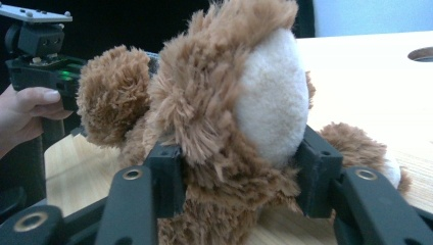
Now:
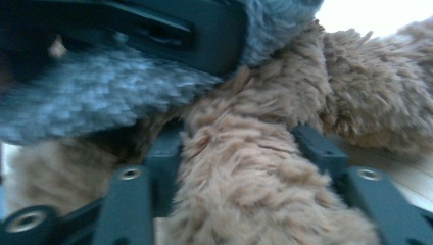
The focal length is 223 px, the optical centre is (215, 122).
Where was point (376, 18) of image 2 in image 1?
[353, 87]
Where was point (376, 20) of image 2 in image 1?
[353, 88]
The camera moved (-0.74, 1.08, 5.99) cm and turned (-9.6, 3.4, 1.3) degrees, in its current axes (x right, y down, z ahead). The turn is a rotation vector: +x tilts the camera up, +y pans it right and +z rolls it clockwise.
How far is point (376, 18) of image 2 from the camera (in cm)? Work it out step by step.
Match in image 1: (353, 87)
Lens distortion: small
With the camera's turn undone = (353, 87) rotated by (9.6, -3.4, -1.3) degrees = (339, 46)
Shift in x = 339 - 376 = -37 px
Pixels from centre = 339 - 215 = 124 px
Depth = (focal length · move right - pixels from centre · move ahead) / shift = (223 · (-0.74) - 124 · 5.99) / (-37) = (-165.02 - 742.76) / (-37) = -907.78 / (-37) = 24.5 cm
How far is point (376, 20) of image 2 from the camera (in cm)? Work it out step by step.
Match in image 1: (353, 88)
Lens distortion: small
With the camera's turn undone = (353, 88) rotated by (9.6, -3.4, -1.3) degrees = (339, 47)
Shift in x = 339 - 376 = -37 px
Pixels from centre = 339 - 215 = 124 px
Depth = (focal length · move right - pixels from centre · move ahead) / shift = (223 · (-0.74) - 124 · 5.99) / (-37) = (-165.02 - 742.76) / (-37) = -907.78 / (-37) = 24.5 cm
